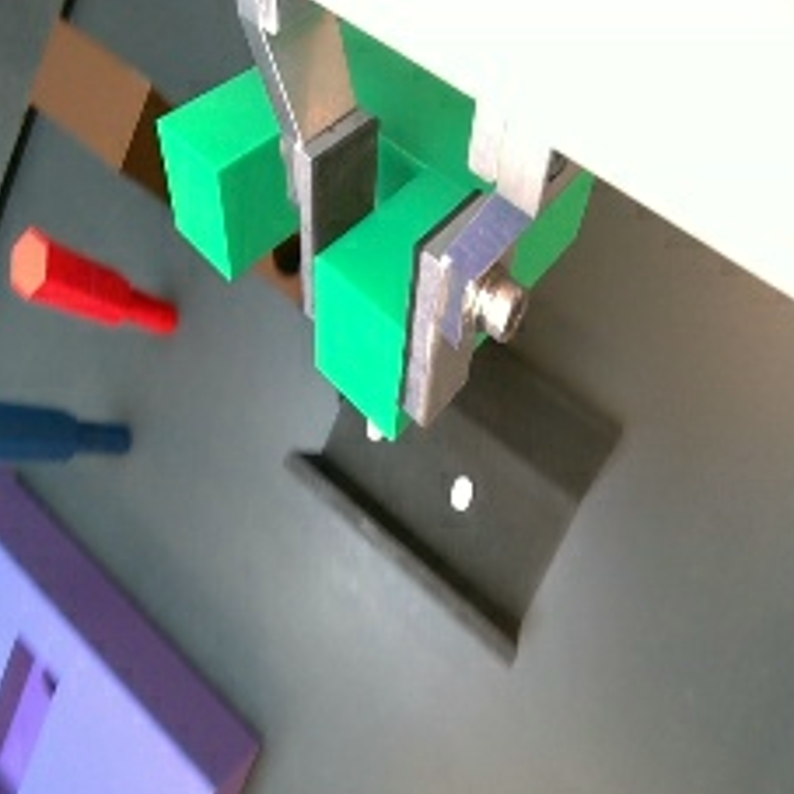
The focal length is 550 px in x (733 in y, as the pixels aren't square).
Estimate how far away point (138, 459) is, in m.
0.342
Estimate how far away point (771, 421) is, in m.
0.241
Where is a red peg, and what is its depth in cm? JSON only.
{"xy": [43, 271], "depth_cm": 23.9}
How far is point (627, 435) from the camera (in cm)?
25.8
